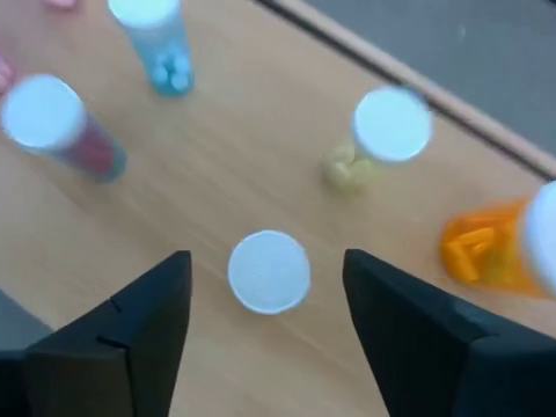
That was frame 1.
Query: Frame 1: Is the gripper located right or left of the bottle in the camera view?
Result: right
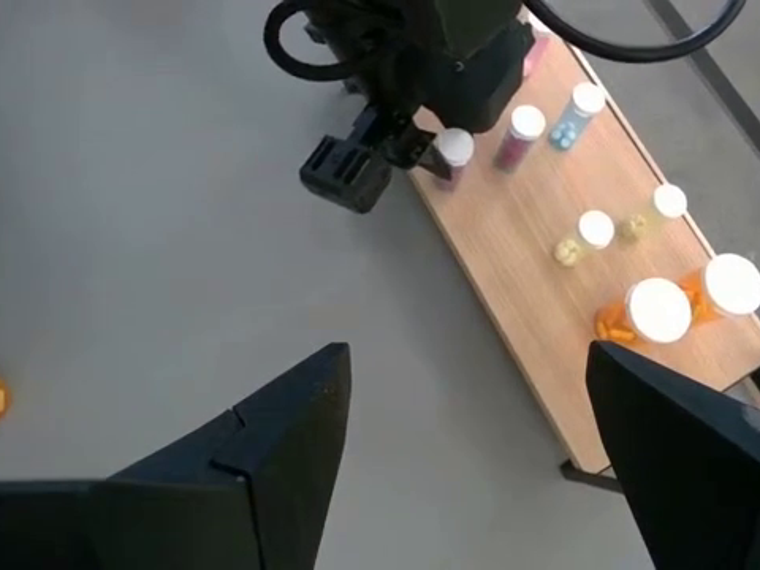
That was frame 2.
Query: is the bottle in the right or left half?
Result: right
